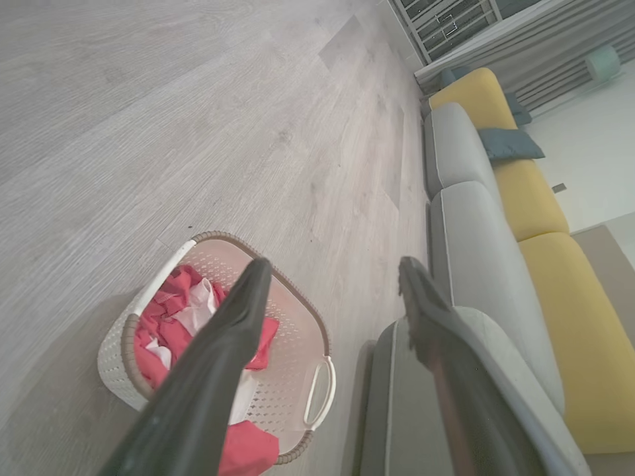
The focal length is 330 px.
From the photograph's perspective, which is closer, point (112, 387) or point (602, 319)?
point (112, 387)

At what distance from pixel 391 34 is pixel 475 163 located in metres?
2.340

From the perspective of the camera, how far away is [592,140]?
271.4 centimetres

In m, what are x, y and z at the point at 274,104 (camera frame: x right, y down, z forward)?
(-0.135, -0.419, 1.006)

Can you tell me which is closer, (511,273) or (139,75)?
(139,75)

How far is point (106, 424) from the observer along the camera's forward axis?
0.425m

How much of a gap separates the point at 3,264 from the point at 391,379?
2.327 feet

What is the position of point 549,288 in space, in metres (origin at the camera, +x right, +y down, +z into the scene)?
(1.300, 0.286, 1.706)

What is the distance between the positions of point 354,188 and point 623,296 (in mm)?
1867

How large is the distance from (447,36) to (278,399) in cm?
435.6

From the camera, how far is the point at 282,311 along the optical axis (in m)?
0.577

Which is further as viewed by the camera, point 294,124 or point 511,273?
point 511,273

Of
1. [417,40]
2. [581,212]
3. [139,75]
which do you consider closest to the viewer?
[139,75]

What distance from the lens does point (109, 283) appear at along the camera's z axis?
48.8 cm

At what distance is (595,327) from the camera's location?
1.435 meters

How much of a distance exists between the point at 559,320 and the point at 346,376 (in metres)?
1.385

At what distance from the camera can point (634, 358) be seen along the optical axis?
1309 millimetres

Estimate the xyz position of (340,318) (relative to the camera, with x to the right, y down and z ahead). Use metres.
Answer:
(0.063, 0.218, 0.876)

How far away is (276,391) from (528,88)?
4.195 metres

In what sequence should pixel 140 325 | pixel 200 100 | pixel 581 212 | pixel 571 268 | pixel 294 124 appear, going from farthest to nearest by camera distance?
pixel 581 212
pixel 571 268
pixel 294 124
pixel 200 100
pixel 140 325

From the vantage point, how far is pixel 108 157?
552mm

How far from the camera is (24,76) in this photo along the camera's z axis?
1.607ft

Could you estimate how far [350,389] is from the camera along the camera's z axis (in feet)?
2.627
